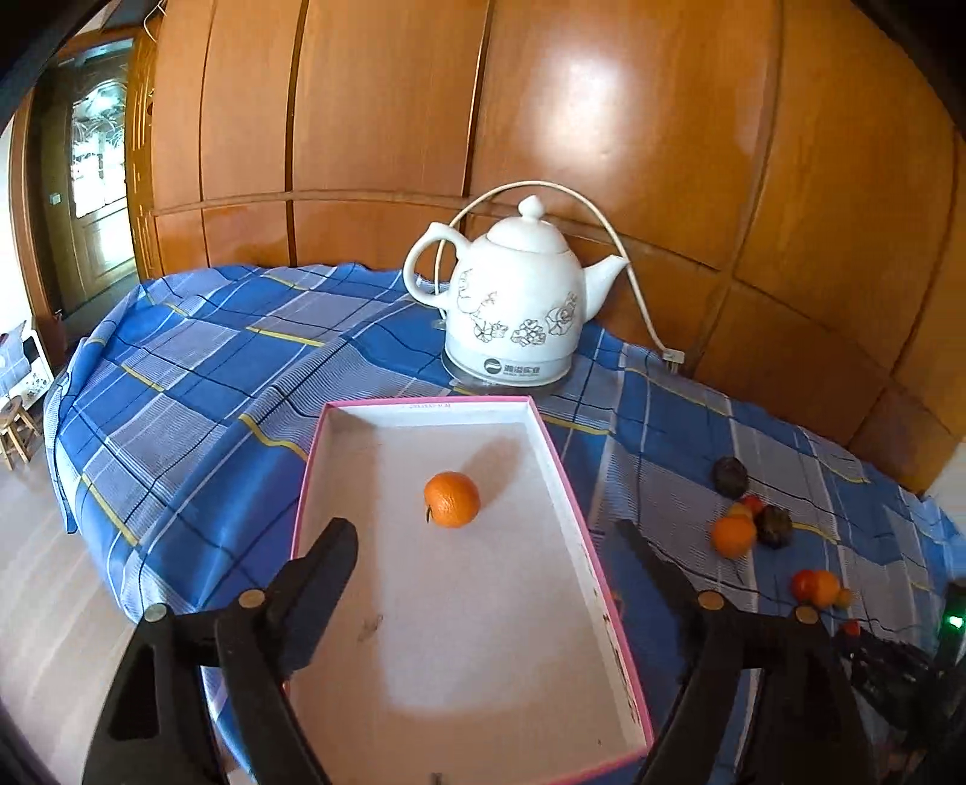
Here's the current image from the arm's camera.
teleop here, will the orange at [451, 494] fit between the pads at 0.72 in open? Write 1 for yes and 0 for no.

0

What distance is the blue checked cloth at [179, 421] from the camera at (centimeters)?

30.5 cm

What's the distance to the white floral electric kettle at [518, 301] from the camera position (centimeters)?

32.7 cm

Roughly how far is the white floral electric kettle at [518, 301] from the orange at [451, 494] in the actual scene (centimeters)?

18.9 cm

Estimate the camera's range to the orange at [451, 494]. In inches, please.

9.4 in

